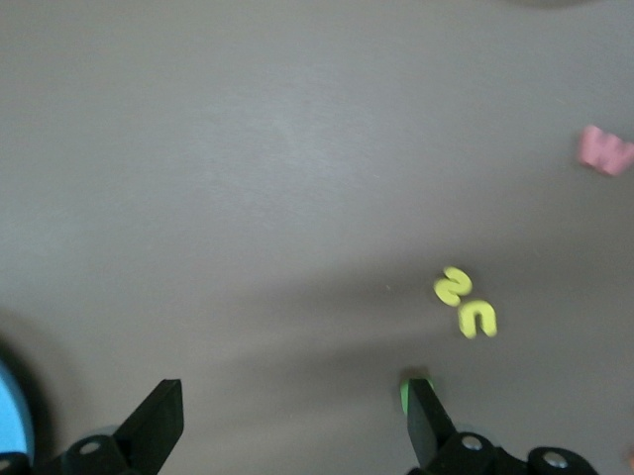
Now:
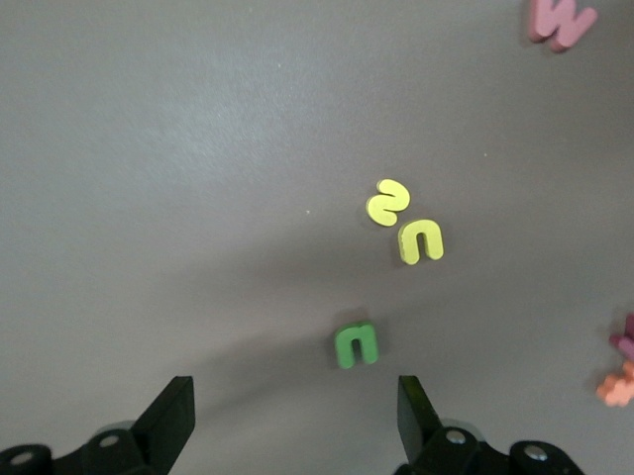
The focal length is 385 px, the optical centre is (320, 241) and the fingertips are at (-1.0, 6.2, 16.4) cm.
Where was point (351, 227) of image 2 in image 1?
[421, 302]
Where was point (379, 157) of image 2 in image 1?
[449, 249]
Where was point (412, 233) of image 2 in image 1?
[471, 312]
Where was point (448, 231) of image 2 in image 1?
[501, 315]
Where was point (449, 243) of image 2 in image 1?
[501, 325]
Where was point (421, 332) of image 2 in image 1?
[473, 393]
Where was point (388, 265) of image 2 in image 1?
[449, 336]
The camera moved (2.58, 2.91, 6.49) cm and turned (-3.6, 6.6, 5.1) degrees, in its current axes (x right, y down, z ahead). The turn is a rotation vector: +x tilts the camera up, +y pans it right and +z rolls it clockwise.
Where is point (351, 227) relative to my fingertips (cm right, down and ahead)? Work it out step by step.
In image 1: (421, 302)
Lens distortion: small
With the camera's turn undone = (421, 302) rotated by (3.6, -6.6, -5.1) degrees = (378, 269)
Parallax in y = 269 - 227 = 42 px
Pixels from centre = 269 - 241 = 28 px
Depth = (focal length × move down - pixels from centre × move ahead) / parallax = (385 × 2.91 - 28 × 6.49) / 42 = (1120.35 - 181.72) / 42 = 938.63 / 42 = 22.3 cm
Right of the camera = (x - centre x) × depth / focal length = (351 - 320) × 22.3 / 385 = 1.8 cm
Down from the camera = (y - centre y) × depth / focal length = (227 - 241) × 22.3 / 385 = -0.8 cm
Offset = (right, down, depth) - fingertips = (1.8, -0.8, 22.3) - (-1.0, 6.2, 16.4) = (2.8, -7.0, 5.9) cm
Would closing now pinch that exact spot? no
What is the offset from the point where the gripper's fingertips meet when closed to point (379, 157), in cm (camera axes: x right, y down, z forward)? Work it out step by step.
In image 1: (449, 249)
Lens distortion: small
With the camera's turn undone = (449, 249) rotated by (3.6, -6.6, -5.1) degrees = (401, 216)
Parallax in y = 216 - 157 = 59 px
Pixels from centre = 216 - 241 = -25 px
Depth = (focal length × move down - pixels from centre × move ahead) / parallax = (385 × 2.91 - (-25) × 6.49) / 59 = (1120.35 - (-162.25)) / 59 = 1282.6 / 59 = 21.7 cm
Right of the camera = (x - centre x) × depth / focal length = (379 - 320) × 21.7 / 385 = 3.3 cm
Down from the camera = (y - centre y) × depth / focal length = (157 - 241) × 21.7 / 385 = -4.7 cm
Offset = (right, down, depth) - fingertips = (3.3, -4.7, 21.7) - (-1.0, 6.2, 16.4) = (4.3, -10.9, 5.3) cm
Would closing now pinch that exact spot? no
